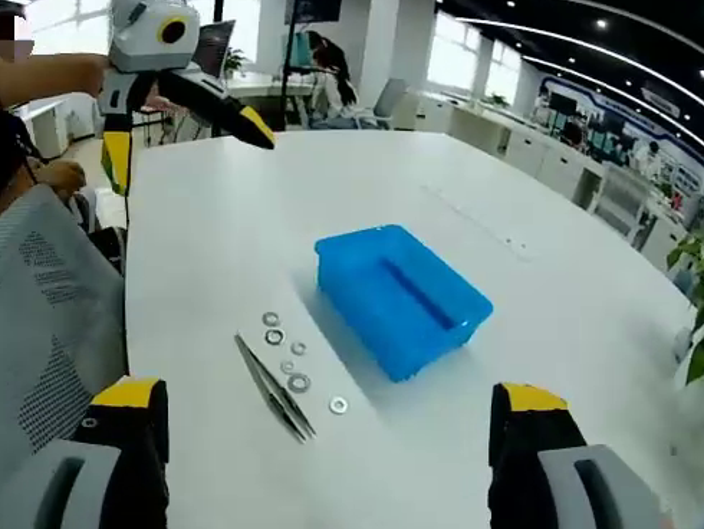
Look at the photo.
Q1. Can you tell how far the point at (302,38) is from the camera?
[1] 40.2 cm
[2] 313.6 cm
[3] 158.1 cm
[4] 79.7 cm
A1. 3

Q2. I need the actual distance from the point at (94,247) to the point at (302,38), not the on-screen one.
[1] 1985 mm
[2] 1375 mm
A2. 1

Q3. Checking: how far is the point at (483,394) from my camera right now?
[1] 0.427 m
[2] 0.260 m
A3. 2

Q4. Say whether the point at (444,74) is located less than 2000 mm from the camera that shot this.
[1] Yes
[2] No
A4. 2

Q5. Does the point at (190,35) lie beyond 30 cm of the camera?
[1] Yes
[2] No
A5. 2

